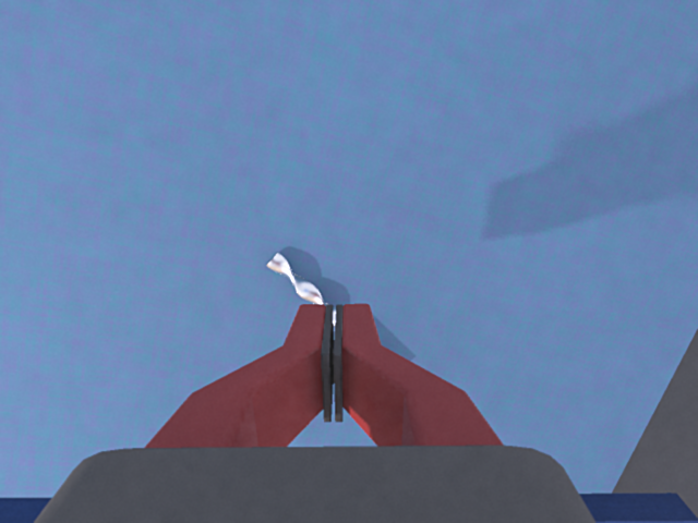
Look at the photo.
Question: Tell which is farther away: the point at x=81, y=316 or the point at x=692, y=135.
Answer: the point at x=692, y=135

Question: Estimate the distance from the camera to the point at x=281, y=191.
Answer: 165 millimetres

Question: For this image, determine the depth of the point at x=171, y=185.
Answer: 157 millimetres

Question: Quick one: the point at x=315, y=8 nearer the lens than the point at x=75, y=413? Write 1 for yes and 0 for no.
Answer: 1

Question: Using depth, how far is the point at x=281, y=191 from the point at x=191, y=303?
Answer: 62 millimetres

